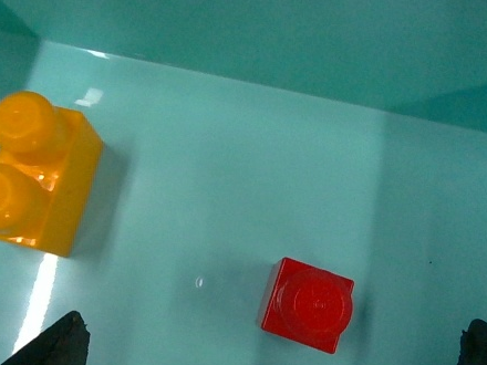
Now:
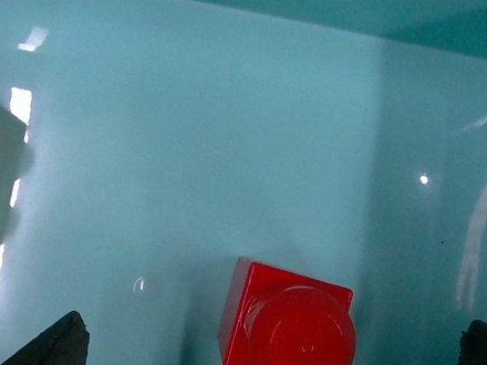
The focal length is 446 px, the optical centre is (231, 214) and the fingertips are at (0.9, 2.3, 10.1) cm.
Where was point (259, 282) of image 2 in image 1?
[288, 270]
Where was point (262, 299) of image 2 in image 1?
[290, 277]
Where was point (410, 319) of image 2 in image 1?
[405, 319]
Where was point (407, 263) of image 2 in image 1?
[403, 277]
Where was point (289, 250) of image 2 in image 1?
[311, 258]
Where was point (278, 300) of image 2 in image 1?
[300, 275]
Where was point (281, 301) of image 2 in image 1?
[302, 276]
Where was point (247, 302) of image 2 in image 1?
[279, 284]
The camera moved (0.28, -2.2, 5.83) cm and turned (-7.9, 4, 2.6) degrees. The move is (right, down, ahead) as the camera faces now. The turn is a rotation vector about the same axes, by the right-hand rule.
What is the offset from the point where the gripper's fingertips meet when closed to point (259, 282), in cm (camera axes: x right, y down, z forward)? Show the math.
In image 1: (288, 270)
Lens distortion: small
With the camera's turn undone = (288, 270) rotated by (7.9, -4, -2.6) degrees = (257, 206)
Parallax in y = 206 - 282 = -76 px
Pixels from centre = 206 - 214 = -8 px
Depth = (focal length × move down - pixels from centre × move ahead) / parallax = (446 × (-2.2) - (-8) × 5.83) / (-76) = (-981.2 - (-46.64)) / (-76) = -934.56 / (-76) = 12.3 cm
Right of the camera = (x - centre x) × depth / focal length = (259 - 231) × 12.3 / 446 = 0.8 cm
Down from the camera = (y - centre y) × depth / focal length = (282 - 214) × 12.3 / 446 = 1.9 cm
Offset = (right, down, depth) - fingertips = (0.8, 1.9, 12.3) - (0.9, 2.3, 10.1) = (-0.1, -0.4, 2.2) cm
Is that point where the fingertips would close? no
